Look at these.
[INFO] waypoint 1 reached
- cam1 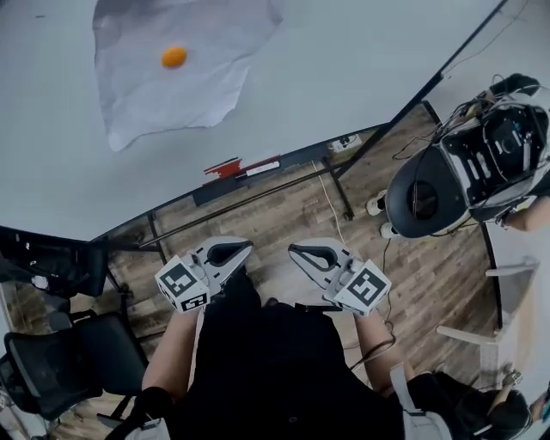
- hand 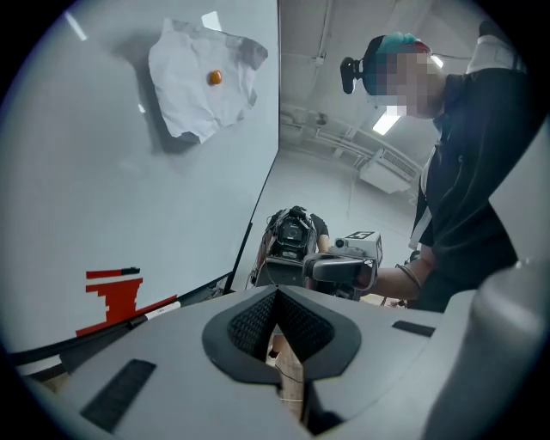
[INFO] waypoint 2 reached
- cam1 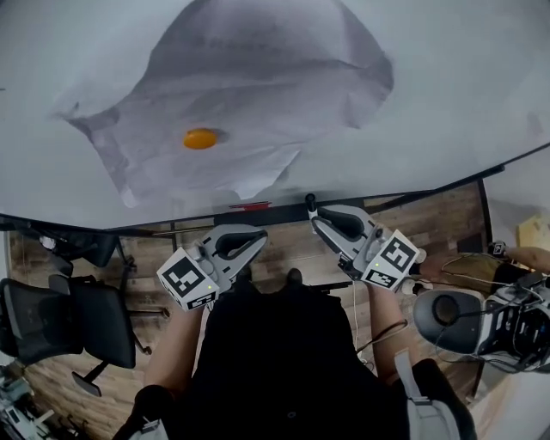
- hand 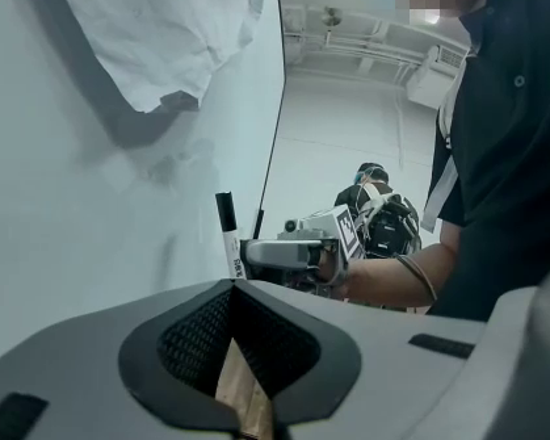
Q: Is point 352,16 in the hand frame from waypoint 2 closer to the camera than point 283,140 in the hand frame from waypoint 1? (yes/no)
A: yes
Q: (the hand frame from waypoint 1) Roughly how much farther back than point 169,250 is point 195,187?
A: 3.6 centimetres
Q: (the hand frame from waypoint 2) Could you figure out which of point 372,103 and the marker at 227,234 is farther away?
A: point 372,103
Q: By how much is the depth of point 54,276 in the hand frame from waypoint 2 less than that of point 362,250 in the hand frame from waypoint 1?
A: 14.7 centimetres
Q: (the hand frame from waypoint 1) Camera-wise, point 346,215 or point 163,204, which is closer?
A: point 163,204
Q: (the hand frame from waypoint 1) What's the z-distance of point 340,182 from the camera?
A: 248.7 centimetres
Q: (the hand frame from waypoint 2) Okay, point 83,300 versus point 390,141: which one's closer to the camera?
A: point 83,300
